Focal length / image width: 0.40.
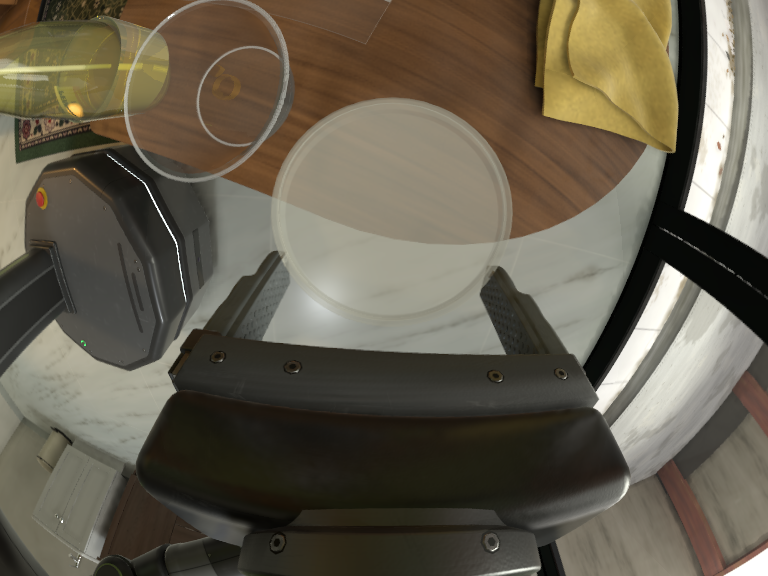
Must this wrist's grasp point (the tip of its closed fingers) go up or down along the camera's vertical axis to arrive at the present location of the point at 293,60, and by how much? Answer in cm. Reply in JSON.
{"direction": "up", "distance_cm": 13.7}

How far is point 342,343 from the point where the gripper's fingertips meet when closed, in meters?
0.698

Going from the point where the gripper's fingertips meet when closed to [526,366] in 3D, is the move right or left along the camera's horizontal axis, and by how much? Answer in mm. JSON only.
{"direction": "right", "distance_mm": 37}

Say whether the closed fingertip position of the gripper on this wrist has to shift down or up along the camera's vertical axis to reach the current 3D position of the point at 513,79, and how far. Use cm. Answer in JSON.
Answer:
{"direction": "up", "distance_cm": 13.3}

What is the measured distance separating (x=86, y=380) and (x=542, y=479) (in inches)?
70.74

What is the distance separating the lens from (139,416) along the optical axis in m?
1.047

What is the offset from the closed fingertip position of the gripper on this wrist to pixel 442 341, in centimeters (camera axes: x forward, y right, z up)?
(68.0, 16.4, -15.9)

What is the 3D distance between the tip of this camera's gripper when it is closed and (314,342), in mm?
711

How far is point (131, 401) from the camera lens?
992mm

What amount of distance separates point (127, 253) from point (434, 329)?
744mm

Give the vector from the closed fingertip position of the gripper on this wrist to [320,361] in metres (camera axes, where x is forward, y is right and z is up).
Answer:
(-0.091, -0.017, -0.026)

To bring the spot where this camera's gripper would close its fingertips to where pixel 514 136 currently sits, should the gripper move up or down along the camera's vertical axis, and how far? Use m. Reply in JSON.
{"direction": "up", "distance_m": 0.097}

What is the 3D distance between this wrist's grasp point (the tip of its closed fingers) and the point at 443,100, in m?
0.119

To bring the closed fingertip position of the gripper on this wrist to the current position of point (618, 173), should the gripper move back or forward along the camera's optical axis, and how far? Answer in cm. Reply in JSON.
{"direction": "forward", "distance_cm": 2.6}

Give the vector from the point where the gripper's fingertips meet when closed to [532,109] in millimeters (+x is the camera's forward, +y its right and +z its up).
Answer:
(6, 102, 116)

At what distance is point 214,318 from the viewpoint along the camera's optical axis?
101mm

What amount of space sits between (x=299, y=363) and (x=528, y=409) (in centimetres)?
5.7

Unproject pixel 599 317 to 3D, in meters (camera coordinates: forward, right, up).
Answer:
(0.839, 0.719, -0.098)

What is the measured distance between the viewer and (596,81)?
0.447 ft

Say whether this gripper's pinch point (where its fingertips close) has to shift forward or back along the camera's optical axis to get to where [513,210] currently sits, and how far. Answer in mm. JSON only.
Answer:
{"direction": "forward", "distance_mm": 43}
